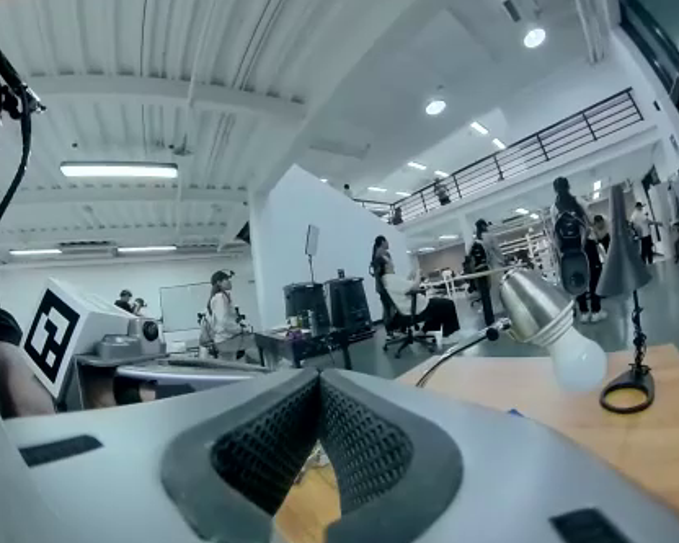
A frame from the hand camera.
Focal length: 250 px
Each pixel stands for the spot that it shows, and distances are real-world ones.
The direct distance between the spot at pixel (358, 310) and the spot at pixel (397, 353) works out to 1.20 metres.
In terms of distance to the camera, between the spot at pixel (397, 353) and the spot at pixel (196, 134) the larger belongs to the spot at pixel (397, 353).
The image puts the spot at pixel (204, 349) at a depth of 2.83 metres.
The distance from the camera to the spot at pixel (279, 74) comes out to 1.56 metres.
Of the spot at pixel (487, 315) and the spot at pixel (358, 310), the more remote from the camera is the spot at pixel (358, 310).
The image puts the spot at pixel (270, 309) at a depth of 3.41 metres.
